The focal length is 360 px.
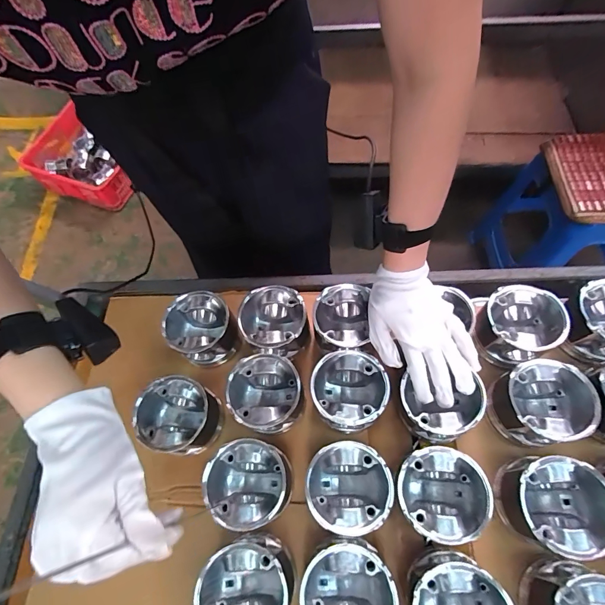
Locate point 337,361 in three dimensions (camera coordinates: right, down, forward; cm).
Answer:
(4.6, 7.7, 46.7)

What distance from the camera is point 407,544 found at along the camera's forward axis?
439 mm

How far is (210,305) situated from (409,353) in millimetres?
281

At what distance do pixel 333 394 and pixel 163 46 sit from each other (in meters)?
0.412

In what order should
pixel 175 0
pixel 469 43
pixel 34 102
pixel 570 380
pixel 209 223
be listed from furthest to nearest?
pixel 34 102 > pixel 209 223 > pixel 570 380 > pixel 469 43 > pixel 175 0

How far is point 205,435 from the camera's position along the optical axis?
1.535ft

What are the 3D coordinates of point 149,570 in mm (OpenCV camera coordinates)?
(-198, 348, 467)

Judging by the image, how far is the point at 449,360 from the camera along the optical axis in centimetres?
43.3

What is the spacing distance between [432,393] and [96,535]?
0.357 meters

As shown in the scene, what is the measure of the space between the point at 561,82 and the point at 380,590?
154.0 centimetres

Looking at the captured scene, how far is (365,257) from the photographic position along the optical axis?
1396 millimetres

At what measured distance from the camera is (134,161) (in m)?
0.527

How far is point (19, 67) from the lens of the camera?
257 millimetres

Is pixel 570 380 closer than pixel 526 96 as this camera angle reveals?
Yes

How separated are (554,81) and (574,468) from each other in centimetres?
136.1

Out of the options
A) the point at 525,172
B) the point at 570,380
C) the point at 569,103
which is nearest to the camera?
the point at 570,380

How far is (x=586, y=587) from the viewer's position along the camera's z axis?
1.124ft

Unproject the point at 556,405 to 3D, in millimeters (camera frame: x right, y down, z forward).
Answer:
(316, 128, 449)

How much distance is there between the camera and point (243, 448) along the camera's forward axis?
0.429m

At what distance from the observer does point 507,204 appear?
114.0 centimetres

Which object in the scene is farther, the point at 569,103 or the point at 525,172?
the point at 569,103

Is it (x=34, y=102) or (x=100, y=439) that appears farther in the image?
(x=34, y=102)

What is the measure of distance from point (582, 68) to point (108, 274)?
1.770 meters
